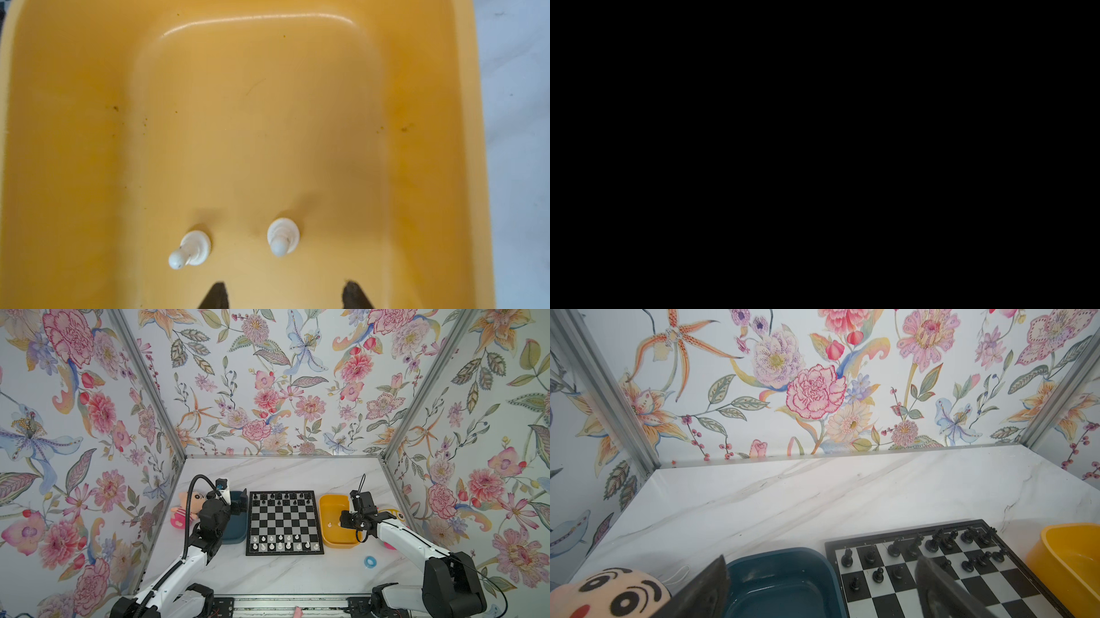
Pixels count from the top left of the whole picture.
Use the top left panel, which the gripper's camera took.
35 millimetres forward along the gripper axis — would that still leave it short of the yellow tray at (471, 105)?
nope
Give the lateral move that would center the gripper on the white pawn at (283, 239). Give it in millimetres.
right by 2 millimetres
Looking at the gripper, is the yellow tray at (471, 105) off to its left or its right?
right
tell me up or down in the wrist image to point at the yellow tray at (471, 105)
up
